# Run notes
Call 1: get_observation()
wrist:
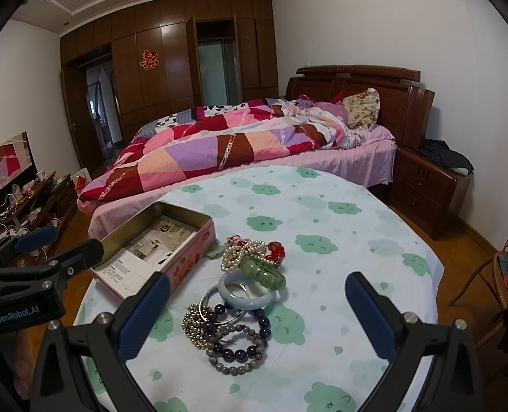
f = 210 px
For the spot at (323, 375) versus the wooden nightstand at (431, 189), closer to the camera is the spot at (323, 375).
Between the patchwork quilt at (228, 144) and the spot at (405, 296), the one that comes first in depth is the spot at (405, 296).
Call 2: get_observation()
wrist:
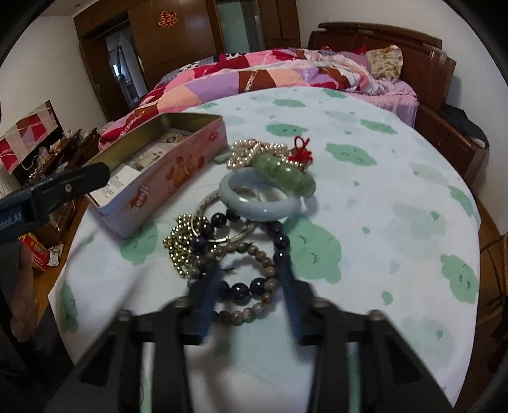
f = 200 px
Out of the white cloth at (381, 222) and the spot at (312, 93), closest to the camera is the white cloth at (381, 222).
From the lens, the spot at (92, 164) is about 99 millimeters away.
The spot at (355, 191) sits 177 millimeters from the camera.
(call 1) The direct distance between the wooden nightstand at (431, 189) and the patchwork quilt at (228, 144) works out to 1265 millimeters.
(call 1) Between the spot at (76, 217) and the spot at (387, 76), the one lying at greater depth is the spot at (76, 217).
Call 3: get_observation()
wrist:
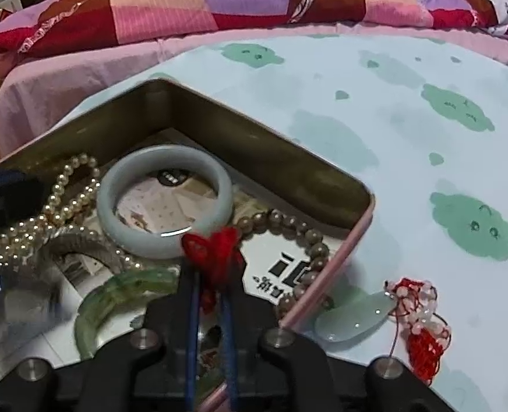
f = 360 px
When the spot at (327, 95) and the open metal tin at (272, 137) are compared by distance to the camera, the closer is the open metal tin at (272, 137).
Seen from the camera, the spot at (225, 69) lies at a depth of 284 millimeters.
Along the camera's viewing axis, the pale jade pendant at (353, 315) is 158 millimeters out.
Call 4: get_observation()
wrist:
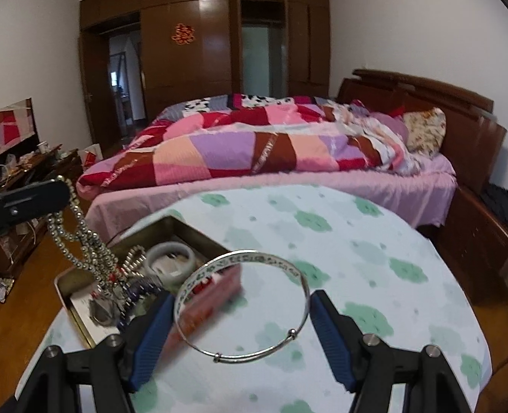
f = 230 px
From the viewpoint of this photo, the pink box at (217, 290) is 236 millimeters away.
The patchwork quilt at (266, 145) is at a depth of 926 millimeters.
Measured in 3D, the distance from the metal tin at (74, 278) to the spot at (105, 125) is 3832 millimeters.
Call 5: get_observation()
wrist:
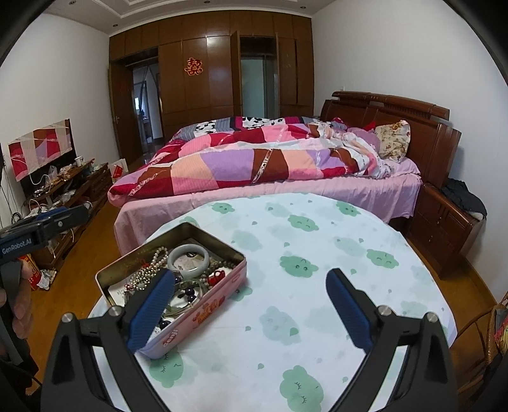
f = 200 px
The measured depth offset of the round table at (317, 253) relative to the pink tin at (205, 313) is 100 millimeters.
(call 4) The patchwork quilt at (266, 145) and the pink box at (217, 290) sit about 774 millimeters from each other.
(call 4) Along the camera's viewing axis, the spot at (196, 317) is 220 millimeters out.
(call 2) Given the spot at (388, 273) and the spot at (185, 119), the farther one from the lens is the spot at (185, 119).
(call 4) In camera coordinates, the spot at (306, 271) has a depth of 306 millimeters.
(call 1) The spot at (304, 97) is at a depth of 2172 millimeters.
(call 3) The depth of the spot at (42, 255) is 158 millimeters.
